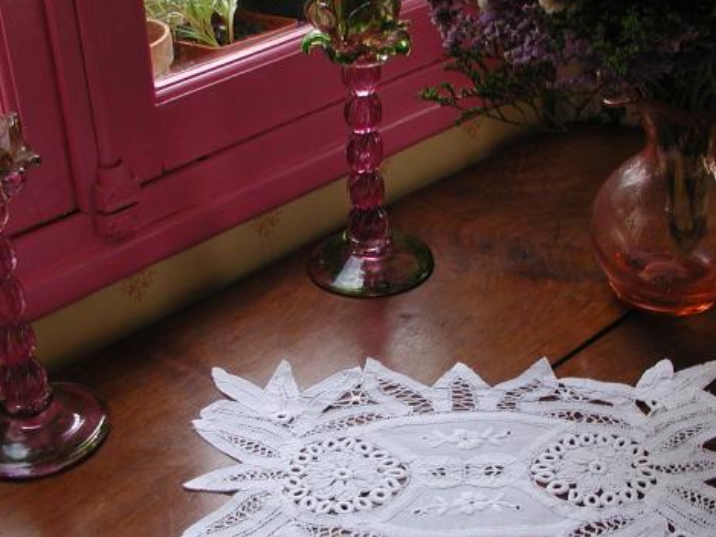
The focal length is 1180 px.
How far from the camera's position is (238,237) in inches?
52.9

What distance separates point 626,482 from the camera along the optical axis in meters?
0.99

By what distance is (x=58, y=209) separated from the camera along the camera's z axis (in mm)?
1168

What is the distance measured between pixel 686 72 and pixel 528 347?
31cm

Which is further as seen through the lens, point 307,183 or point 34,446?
point 307,183

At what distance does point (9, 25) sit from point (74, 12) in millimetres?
63

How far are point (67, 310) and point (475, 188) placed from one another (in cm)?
58

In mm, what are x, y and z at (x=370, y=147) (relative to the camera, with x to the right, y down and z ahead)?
(13, -131, 1285)

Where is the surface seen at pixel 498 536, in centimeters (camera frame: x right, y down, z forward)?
(11, 21, 93)

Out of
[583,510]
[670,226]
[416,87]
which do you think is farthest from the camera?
[416,87]

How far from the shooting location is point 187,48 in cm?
126

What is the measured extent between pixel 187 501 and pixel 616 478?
36cm

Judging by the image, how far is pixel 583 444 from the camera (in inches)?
40.7

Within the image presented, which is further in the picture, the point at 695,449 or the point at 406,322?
the point at 406,322

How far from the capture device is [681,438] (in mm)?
1040

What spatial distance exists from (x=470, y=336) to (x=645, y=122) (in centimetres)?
27

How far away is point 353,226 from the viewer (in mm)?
1328

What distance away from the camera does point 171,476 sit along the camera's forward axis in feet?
3.36

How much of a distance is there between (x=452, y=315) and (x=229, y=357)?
240 millimetres

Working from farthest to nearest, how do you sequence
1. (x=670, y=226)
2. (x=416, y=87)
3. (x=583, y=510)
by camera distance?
(x=416, y=87)
(x=670, y=226)
(x=583, y=510)

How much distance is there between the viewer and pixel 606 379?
1.13m

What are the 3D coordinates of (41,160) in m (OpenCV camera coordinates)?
(-0.30, -0.10, 1.14)

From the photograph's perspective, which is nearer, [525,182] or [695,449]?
[695,449]
